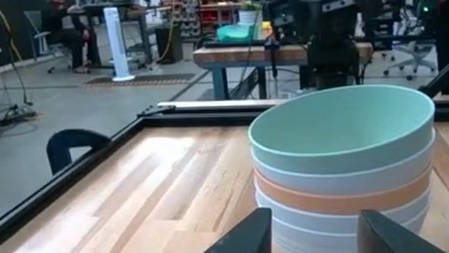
**Question:** How far away is the mint green bowl seen at x=343, y=126 from the hand's fingertips in millimeters?
**Answer:** 295

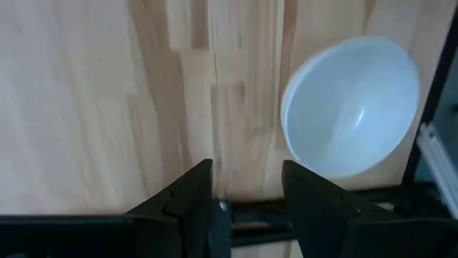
**Question:** How far away is the white bowl seen at x=351, y=107 from the hand's fingertips in millimeters?
**Answer:** 256

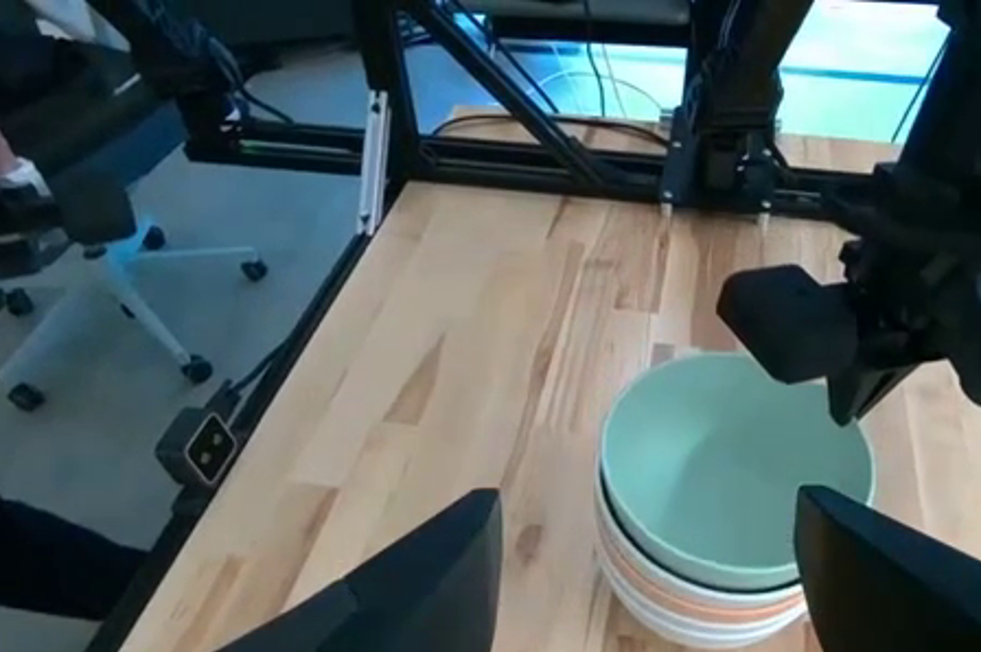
**Question:** How far away is the mint green bowl seen at x=728, y=473 from the hand's fingertips in millimeters?
**Answer:** 313

